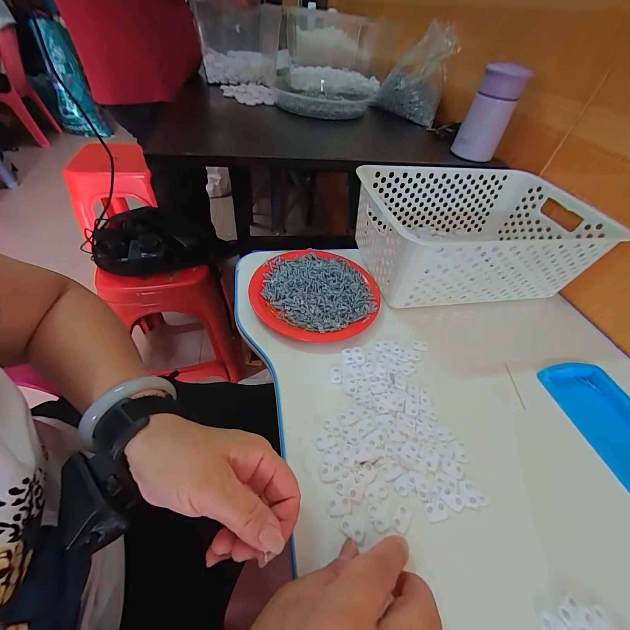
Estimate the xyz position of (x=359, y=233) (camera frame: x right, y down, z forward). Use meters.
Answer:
(0.069, -0.126, 0.434)

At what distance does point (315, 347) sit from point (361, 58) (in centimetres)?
116.0

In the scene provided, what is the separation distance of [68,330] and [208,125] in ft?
1.959

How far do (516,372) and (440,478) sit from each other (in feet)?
0.544

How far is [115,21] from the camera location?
52.6 centimetres

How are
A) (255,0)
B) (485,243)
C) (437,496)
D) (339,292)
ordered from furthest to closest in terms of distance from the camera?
(255,0) > (339,292) > (485,243) > (437,496)

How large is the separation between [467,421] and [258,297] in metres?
0.270

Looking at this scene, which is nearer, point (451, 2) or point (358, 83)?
point (451, 2)

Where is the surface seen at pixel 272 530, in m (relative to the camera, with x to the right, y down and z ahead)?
(-0.026, 0.133, 0.174)

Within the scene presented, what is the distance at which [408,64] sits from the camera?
588 mm

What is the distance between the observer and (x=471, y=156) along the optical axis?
50.9 cm

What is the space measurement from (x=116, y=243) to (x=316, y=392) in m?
0.676

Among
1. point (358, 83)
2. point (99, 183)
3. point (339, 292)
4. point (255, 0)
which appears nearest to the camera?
point (339, 292)

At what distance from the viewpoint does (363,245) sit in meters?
0.432

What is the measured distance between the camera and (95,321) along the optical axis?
0.268 meters

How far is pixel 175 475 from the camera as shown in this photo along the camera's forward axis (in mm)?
168

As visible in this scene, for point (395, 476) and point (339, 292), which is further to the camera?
point (339, 292)

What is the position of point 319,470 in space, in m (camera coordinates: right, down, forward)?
(0.003, 0.131, 0.237)

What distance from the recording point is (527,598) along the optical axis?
0.635 feet

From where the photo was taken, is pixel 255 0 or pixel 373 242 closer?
pixel 373 242

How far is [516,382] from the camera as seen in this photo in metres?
0.313

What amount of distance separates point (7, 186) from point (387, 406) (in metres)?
2.407

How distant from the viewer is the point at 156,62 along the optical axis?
1.865 feet
